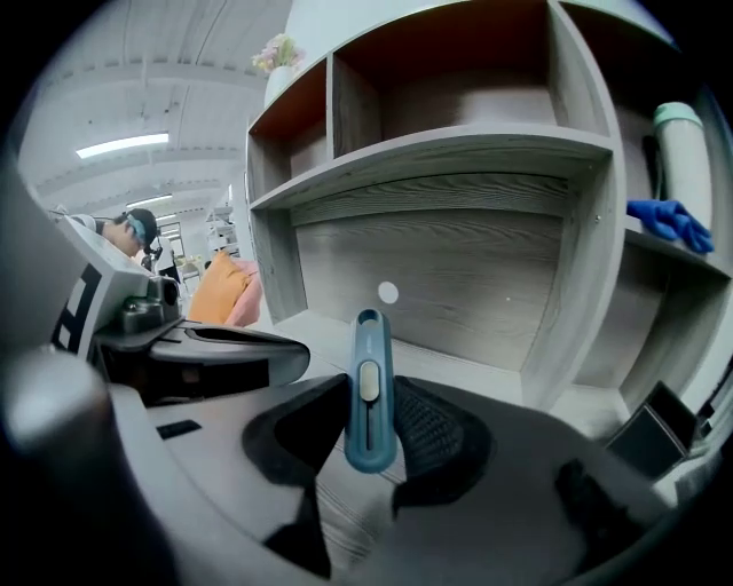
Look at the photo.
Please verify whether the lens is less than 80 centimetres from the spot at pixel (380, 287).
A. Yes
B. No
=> A.
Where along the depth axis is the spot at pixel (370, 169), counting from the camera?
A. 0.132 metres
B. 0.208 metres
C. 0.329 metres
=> B.
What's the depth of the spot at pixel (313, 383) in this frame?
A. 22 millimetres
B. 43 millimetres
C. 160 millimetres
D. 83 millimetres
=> D.
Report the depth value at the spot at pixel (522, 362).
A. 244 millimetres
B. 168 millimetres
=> A.
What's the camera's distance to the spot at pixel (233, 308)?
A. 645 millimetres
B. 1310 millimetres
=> A.
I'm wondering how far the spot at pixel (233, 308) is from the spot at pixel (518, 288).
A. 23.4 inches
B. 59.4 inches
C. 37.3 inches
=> C.
